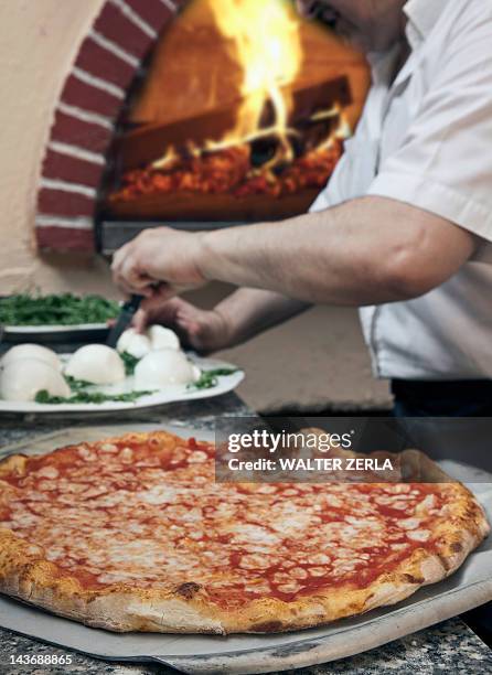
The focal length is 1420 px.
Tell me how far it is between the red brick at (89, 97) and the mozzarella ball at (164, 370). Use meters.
Approx. 1.093 m

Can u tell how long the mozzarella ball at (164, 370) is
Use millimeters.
Approx. 71 mm

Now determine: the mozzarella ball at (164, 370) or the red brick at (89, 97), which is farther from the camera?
The red brick

